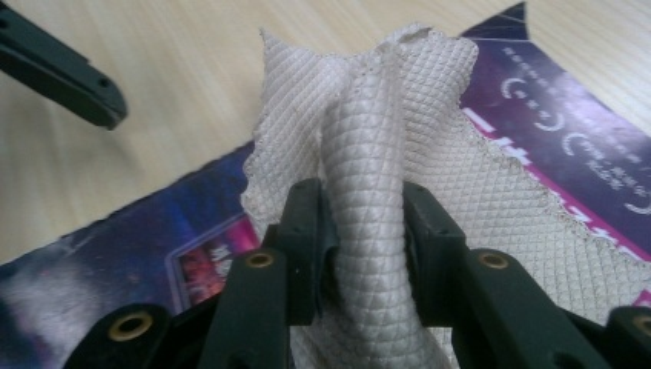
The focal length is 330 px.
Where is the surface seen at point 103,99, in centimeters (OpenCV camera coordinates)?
(-7.5, -2.9, 11.2)

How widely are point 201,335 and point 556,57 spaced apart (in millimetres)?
199

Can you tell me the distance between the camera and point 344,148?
7.8cm

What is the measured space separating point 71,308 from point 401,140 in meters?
0.11

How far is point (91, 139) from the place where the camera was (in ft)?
0.45

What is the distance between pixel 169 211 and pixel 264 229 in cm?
3.7

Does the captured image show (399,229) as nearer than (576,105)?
Yes

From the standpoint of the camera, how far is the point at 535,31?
177 millimetres

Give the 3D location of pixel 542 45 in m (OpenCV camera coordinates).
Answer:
(0.113, -0.072, 0.172)

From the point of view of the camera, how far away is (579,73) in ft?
0.54

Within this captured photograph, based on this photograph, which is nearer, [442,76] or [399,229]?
[399,229]

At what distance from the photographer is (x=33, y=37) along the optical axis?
3.95 inches

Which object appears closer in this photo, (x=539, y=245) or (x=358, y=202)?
(x=358, y=202)

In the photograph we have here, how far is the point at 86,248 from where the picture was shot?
109 mm

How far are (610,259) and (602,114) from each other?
0.08 meters

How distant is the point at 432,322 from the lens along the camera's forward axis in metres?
0.07

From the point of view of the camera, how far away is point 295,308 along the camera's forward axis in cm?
6.9

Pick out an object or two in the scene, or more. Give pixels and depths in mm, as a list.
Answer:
- cloth (369,116): 76 mm
- magazine (567,131): 138 mm
